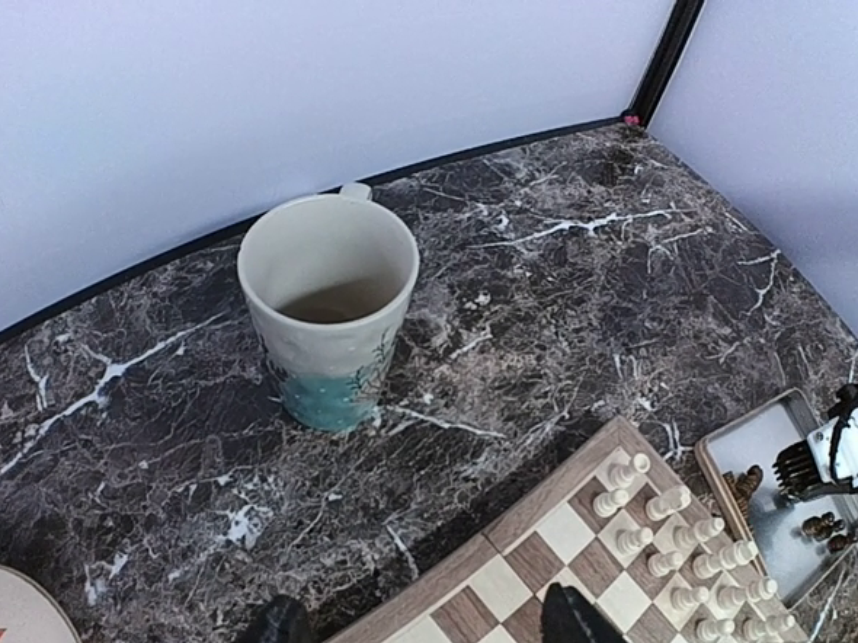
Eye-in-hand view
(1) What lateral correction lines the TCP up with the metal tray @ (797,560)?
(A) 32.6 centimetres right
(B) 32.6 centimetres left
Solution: A
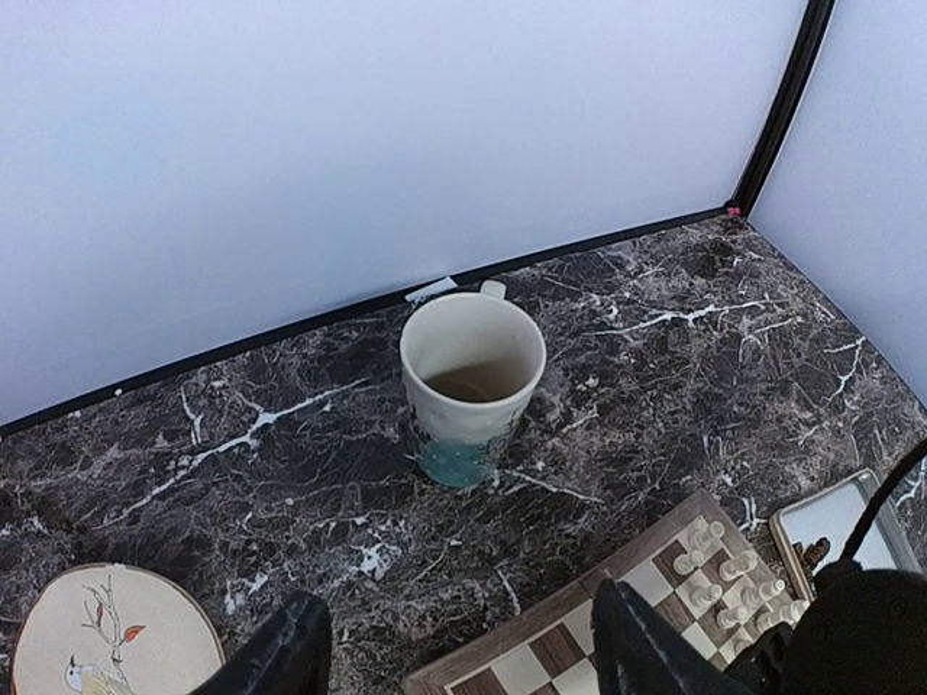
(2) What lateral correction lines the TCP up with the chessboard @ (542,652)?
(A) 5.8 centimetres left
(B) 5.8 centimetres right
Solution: B
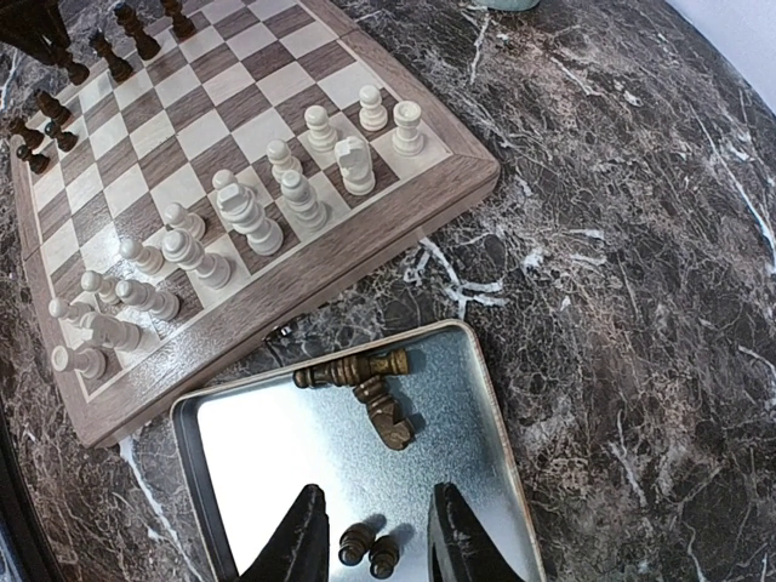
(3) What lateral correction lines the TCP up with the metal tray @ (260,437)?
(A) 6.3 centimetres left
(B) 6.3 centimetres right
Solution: A
